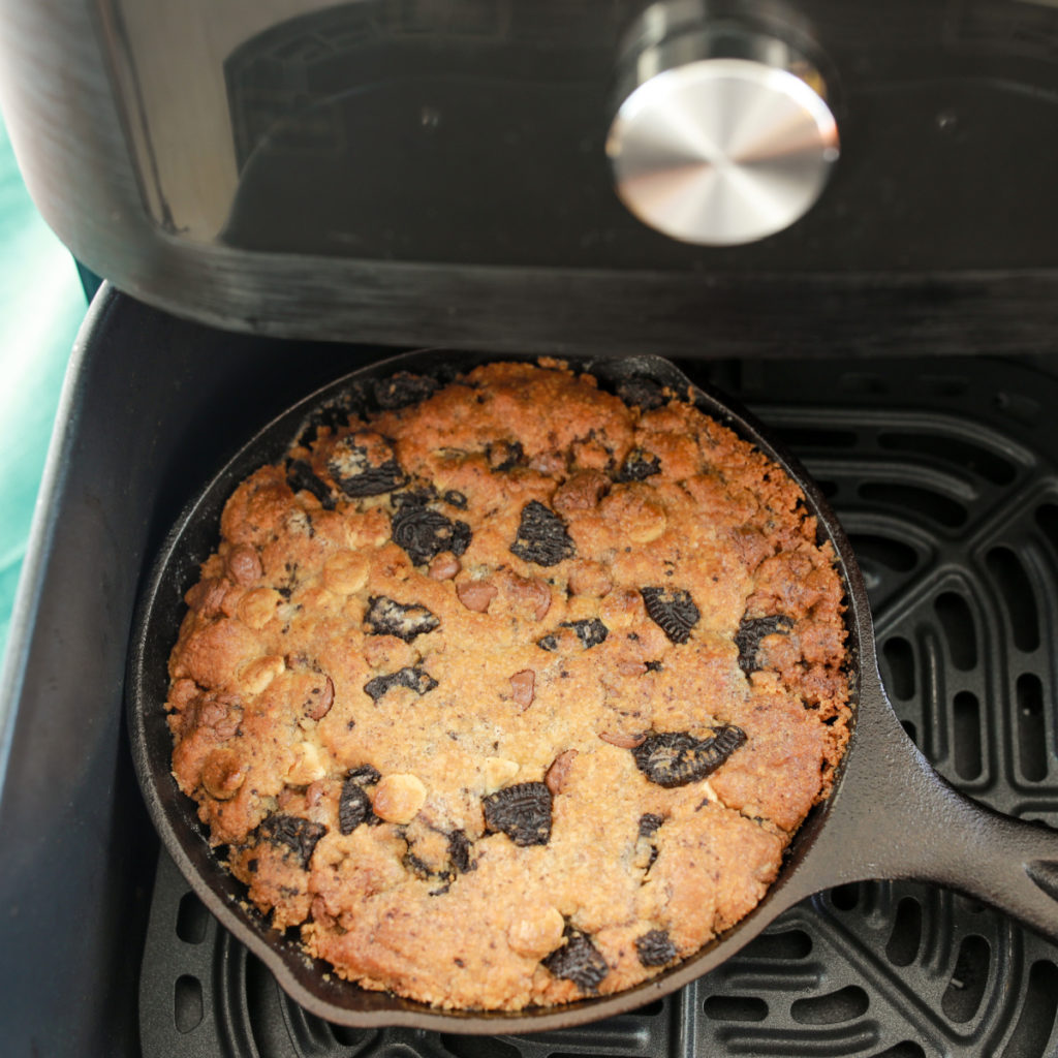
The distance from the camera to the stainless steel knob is 326 mm.
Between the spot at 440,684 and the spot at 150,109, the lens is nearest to the spot at 150,109.
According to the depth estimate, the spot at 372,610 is 485 mm from the camera.
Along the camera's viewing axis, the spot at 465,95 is 336 mm out.
